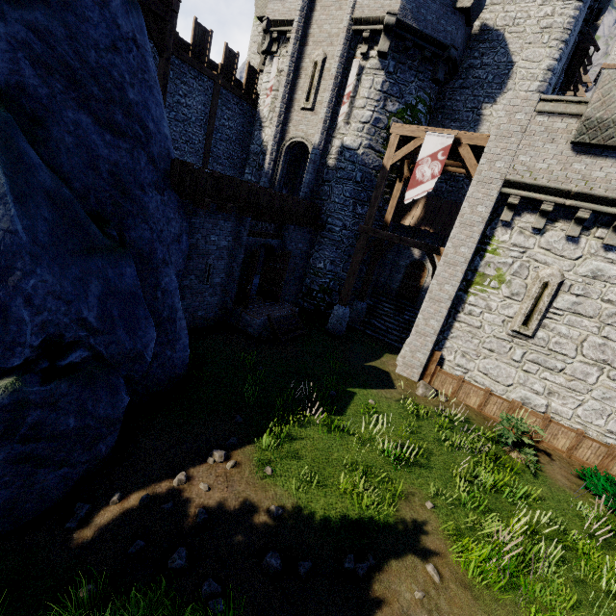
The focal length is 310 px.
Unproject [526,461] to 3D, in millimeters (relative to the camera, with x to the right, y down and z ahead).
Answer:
(6887, 4829, 9688)

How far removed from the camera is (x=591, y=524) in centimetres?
818

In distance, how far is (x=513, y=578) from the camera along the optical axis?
5992mm

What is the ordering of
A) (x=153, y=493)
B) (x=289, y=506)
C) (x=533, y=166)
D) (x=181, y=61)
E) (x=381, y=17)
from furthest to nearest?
(x=181, y=61) > (x=381, y=17) > (x=533, y=166) > (x=289, y=506) > (x=153, y=493)

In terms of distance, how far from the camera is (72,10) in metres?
6.52

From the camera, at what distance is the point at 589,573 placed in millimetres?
6754

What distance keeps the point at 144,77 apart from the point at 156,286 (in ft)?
18.0

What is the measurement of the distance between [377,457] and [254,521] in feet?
11.7

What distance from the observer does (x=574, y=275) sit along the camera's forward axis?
1037cm

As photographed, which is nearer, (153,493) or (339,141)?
(153,493)

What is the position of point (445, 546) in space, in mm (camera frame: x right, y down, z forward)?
(2815, 4888, 6320)

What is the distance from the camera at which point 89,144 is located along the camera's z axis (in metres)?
6.68

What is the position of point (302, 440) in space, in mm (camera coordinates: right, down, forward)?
(-136, 3411, 7938)

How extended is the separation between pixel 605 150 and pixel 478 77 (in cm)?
978

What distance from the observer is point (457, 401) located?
12.4 metres

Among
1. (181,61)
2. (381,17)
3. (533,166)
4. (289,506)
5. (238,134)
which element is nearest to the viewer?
(289,506)

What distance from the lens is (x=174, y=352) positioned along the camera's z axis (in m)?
8.77

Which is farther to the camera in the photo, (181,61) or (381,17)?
(181,61)

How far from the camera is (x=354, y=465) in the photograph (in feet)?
24.0

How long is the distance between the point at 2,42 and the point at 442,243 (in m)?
17.9

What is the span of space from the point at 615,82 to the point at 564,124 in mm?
1305

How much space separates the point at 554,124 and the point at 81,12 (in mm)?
13083
